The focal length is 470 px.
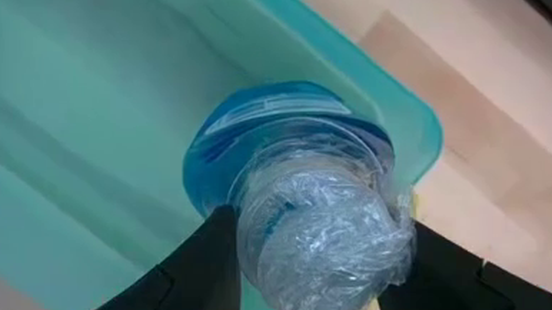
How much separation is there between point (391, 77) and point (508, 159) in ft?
0.29

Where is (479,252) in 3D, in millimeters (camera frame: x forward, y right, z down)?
(289, 126, 60)

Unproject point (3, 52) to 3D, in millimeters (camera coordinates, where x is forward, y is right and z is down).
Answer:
(260, -155, -58)

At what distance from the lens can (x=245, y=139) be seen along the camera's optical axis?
134mm

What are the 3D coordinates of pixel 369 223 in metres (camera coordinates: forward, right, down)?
(0.084, 0.017, 0.012)

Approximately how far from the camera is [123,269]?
286 mm

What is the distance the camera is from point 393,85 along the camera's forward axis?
0.27 m

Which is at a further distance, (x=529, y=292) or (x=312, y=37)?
(x=312, y=37)

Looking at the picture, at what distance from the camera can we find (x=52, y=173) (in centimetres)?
27.4

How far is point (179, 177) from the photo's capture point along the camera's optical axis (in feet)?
0.91

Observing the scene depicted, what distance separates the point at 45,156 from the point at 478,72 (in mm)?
257

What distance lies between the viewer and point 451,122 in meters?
0.27

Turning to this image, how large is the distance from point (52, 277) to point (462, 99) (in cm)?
27.0

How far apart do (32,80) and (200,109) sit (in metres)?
0.10

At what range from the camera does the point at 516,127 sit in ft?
0.90

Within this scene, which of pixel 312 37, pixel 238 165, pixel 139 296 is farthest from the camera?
pixel 312 37

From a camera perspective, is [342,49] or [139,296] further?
[342,49]

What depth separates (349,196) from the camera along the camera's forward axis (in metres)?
0.09

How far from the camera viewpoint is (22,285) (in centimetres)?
28.7

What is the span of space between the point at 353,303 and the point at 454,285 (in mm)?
22

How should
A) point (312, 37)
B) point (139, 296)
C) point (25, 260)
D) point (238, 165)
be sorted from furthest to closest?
point (25, 260) → point (312, 37) → point (238, 165) → point (139, 296)

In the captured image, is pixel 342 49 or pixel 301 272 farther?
pixel 342 49

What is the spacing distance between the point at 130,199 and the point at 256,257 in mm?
206
